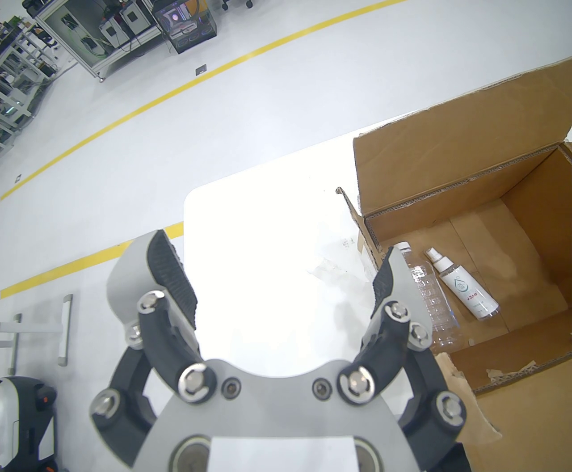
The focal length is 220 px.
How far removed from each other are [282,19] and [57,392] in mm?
3435

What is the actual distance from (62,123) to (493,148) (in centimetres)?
396.2

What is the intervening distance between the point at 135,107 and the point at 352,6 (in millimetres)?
2215

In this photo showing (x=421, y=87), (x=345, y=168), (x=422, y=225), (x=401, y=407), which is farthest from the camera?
(x=421, y=87)

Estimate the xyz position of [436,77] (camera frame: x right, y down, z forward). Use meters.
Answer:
(0.997, -1.011, 1.249)

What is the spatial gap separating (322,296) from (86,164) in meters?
2.614

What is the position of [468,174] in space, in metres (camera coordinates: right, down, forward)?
(0.254, -0.085, 0.271)

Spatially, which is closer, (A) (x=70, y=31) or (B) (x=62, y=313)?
(B) (x=62, y=313)

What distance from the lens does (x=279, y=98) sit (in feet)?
5.010

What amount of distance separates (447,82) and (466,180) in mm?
1508

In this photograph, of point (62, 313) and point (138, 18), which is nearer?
point (62, 313)

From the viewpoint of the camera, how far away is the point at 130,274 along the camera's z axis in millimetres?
82

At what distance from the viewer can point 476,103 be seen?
0.200 meters

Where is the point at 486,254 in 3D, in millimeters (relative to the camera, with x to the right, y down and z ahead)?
(385, 31, 372)

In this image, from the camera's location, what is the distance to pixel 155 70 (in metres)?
2.200

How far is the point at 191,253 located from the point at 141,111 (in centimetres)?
220.9

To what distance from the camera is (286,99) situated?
4.929ft

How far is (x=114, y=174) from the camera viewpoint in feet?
5.830

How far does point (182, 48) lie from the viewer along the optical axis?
7.014 ft

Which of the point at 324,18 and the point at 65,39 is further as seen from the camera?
the point at 65,39

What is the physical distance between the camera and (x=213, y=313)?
0.487 m

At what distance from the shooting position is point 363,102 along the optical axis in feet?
4.332

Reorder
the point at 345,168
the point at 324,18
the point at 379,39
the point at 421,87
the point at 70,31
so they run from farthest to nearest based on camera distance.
the point at 70,31
the point at 324,18
the point at 379,39
the point at 421,87
the point at 345,168
